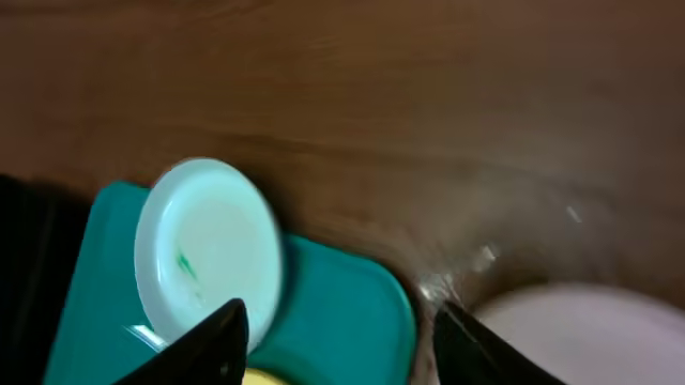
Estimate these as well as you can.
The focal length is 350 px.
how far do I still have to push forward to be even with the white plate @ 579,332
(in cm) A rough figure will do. About 9 centimetres
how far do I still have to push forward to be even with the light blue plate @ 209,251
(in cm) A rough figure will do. About 21 centimetres
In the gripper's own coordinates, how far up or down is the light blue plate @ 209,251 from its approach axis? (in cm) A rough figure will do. Down 13 centimetres
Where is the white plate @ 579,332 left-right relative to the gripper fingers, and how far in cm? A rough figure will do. Right 15 centimetres
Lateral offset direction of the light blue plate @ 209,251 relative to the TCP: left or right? Left
